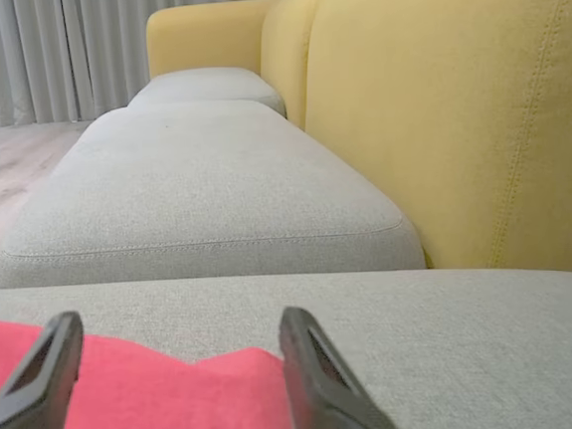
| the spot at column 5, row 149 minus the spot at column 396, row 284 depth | 2.23 m. |
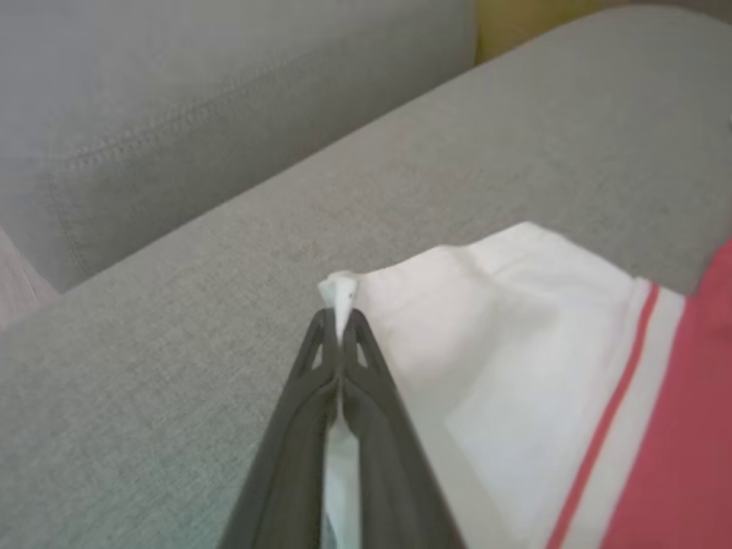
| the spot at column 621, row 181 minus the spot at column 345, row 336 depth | 0.12 m. |
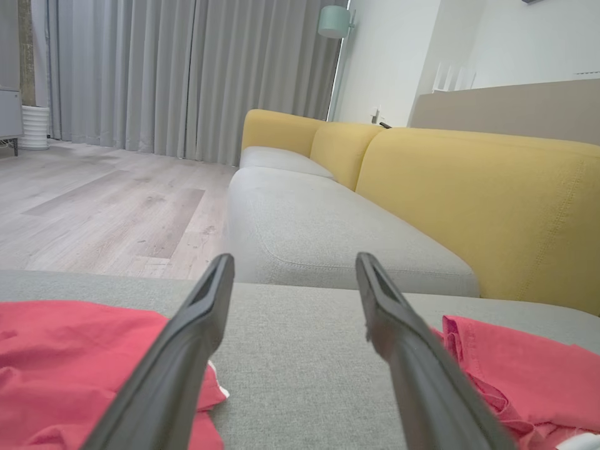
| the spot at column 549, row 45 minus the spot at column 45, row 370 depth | 1.06 m. |
